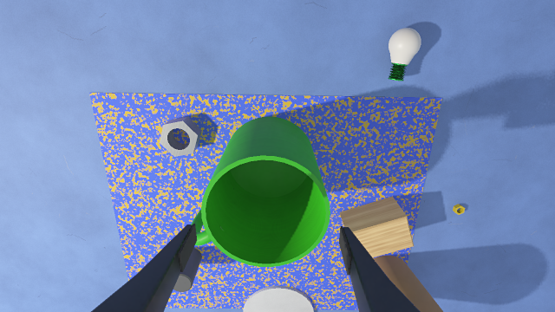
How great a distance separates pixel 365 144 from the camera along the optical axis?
300 millimetres

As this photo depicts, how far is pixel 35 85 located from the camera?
0.920ft

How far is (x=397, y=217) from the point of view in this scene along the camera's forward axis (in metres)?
0.287

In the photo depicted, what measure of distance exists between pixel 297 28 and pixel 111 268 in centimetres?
33.8

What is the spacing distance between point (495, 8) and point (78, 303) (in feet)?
1.794

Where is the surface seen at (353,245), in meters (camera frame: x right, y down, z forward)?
(0.039, 0.046, 0.156)

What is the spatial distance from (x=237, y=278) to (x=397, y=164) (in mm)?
226

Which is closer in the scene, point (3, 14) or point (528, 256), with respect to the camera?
point (3, 14)

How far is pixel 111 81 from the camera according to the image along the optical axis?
0.279m

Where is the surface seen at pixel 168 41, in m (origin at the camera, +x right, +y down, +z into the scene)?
(-0.096, -0.101, 0.266)

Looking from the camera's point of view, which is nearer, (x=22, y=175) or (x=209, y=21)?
(x=209, y=21)

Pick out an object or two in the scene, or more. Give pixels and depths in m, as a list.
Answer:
- cup [408, 282]: 0.301 m
- mug [265, 196]: 0.316 m
- nut [173, 143]: 0.290 m
- cylinder [188, 272]: 0.310 m
- block [379, 226]: 0.286 m
- bulb [402, 50]: 0.247 m

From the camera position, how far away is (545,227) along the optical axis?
335 millimetres

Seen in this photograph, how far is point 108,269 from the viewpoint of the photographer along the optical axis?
1.174 ft

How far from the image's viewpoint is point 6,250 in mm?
348

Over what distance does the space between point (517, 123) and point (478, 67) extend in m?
0.073

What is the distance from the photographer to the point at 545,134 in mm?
297

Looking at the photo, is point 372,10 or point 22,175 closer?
point 372,10
